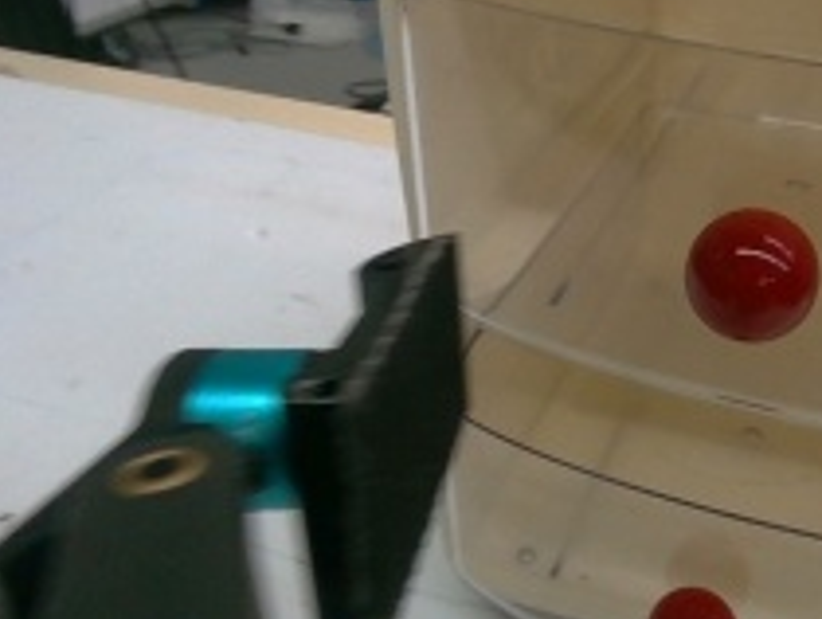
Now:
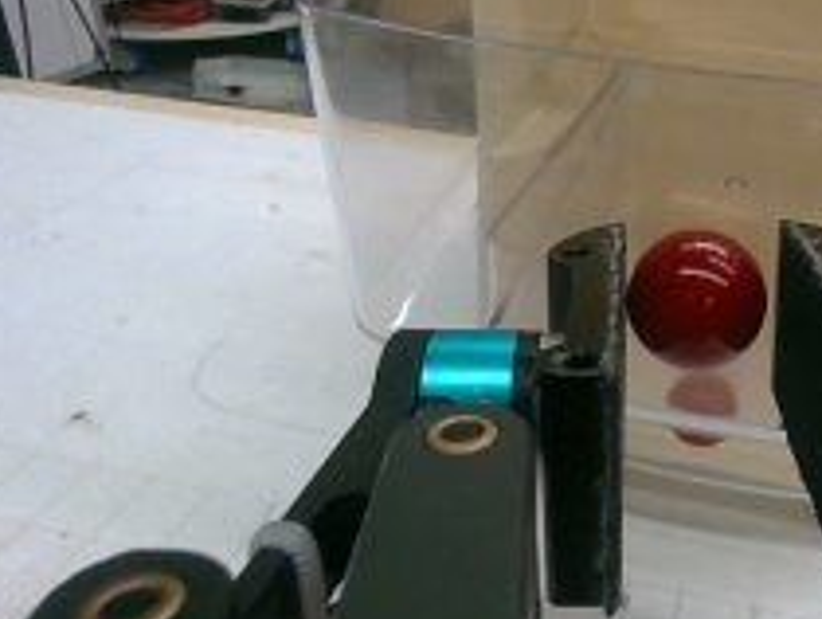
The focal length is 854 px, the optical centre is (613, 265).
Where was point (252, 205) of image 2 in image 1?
[240, 229]
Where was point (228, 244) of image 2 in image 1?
[206, 283]
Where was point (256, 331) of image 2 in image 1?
hidden
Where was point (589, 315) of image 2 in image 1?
on the gripper
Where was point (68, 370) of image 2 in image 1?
[5, 452]
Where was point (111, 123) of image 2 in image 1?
[108, 117]
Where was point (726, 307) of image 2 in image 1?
moved
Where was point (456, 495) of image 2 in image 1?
on the gripper
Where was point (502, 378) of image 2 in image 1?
on the gripper
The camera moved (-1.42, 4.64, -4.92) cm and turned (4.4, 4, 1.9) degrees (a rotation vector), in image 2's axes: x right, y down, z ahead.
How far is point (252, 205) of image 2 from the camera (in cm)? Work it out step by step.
Match in image 1: (240, 229)
Lens distortion: small
With the camera's turn undone = (240, 229) rotated by (-4.4, -4, -1.9) degrees = (167, 308)
Shift in y = 308 - 205 = 103 px
Pixels from centre = 308 - 265 = 43 px
Depth = (focal length * move down - pixels from centre * move ahead) / shift = (854 * 4.64 - 43 * (-4.92)) / 103 = (3962.56 - (-211.56)) / 103 = 4174.12 / 103 = 40.5 cm
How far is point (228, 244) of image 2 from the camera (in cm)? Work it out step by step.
Match in image 1: (206, 283)
Lens distortion: small
With the camera's turn undone = (206, 283) rotated by (-4.4, -4, -1.9) degrees = (130, 366)
Shift in y = 366 - 244 = 122 px
Pixels from centre = 366 - 265 = 101 px
Depth = (focal length * move down - pixels from centre * move ahead) / shift = (854 * 4.64 - 101 * (-4.92)) / 122 = (3962.56 - (-496.92)) / 122 = 4459.48 / 122 = 36.6 cm
